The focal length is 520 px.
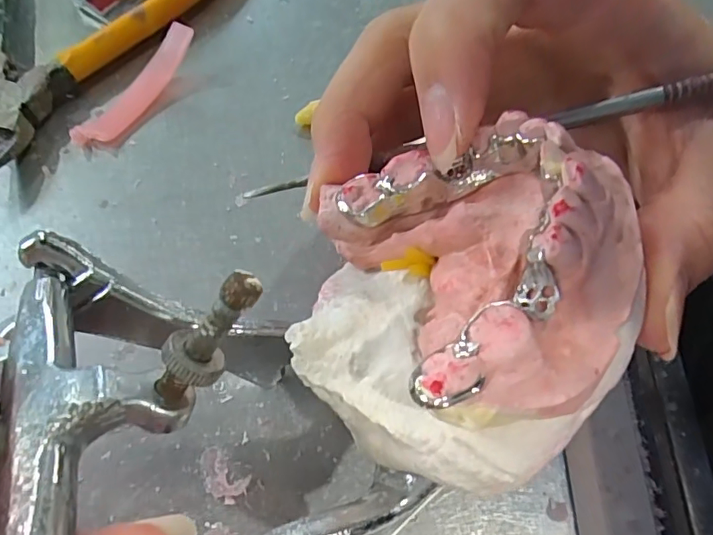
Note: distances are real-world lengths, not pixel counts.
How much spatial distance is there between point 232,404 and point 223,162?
7.9cm

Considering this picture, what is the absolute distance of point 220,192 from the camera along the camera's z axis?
0.167 metres

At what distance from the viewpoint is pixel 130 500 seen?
0.130 meters

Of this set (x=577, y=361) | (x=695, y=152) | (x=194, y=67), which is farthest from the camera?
(x=194, y=67)

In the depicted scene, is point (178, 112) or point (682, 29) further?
point (178, 112)

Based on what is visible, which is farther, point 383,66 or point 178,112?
point 178,112

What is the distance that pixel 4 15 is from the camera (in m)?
0.188

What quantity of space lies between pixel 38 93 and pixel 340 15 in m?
0.111

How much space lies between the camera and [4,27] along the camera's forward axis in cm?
18.6

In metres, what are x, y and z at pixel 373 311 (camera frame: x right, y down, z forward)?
(0.004, 0.009, 0.105)

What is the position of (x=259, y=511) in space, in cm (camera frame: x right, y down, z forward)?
(-2.4, 6.1, 12.9)

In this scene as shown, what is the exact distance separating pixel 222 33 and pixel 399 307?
0.145m

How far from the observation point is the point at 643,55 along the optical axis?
0.123 m

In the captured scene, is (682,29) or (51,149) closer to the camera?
(682,29)

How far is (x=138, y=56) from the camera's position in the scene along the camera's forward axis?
7.41 inches

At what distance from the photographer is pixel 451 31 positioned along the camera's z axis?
89mm

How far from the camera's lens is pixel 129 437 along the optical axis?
0.445ft

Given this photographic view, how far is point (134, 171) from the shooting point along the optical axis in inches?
6.68

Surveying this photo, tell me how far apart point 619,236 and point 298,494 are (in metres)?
0.097

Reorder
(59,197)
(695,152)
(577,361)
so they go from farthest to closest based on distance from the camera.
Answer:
(59,197) > (695,152) > (577,361)

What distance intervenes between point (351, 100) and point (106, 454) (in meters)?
0.108

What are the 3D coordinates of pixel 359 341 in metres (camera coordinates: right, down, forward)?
(0.001, 0.015, 0.102)
